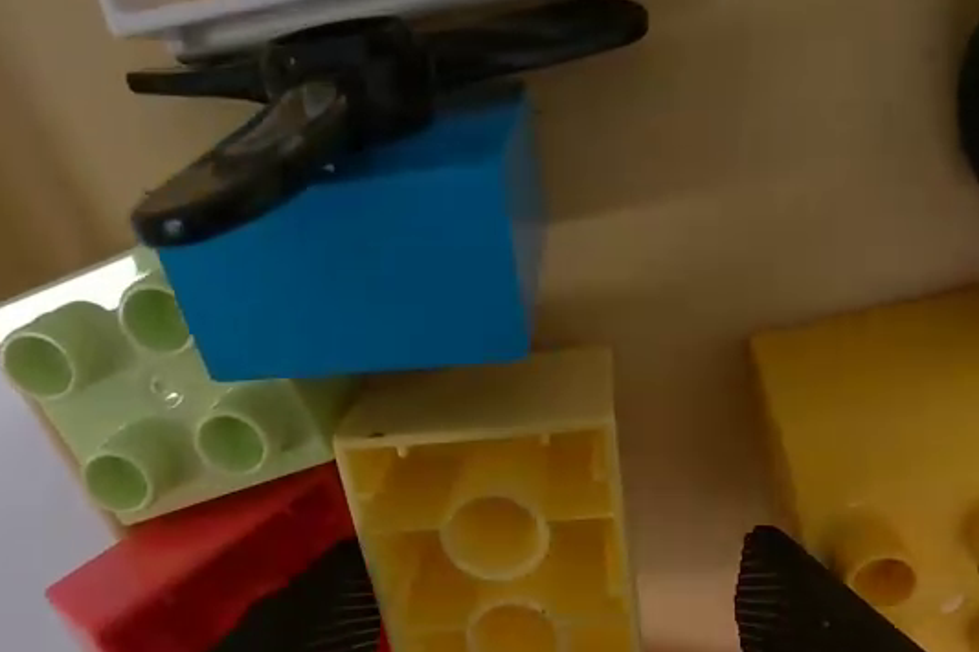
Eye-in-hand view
(1) If the yellow block at pixel <922, 460> slid straight away from the gripper, which way would it move across this image, right or left?
[A] right
[B] left
Solution: A
(2) If a plate must go to the right of both the red block at pixel <168, 590> and the blue block at pixel <401, 263> in the image, which one must it go beside, the red block at pixel <168, 590> or the blue block at pixel <401, 263>?
[A] the blue block
[B] the red block
Solution: A
(3) If you cropped rows off the top of the photo one at a time, which of the blue block at pixel <401, 263> or the yellow block at pixel <922, 460> would disappear first?
[A] the yellow block
[B] the blue block
Solution: B
(4) Exchanging the yellow block at pixel <922, 460> with the red block at pixel <168, 590>, does the yellow block at pixel <922, 460> travel toward the image's right or left side?
[A] right
[B] left
Solution: B
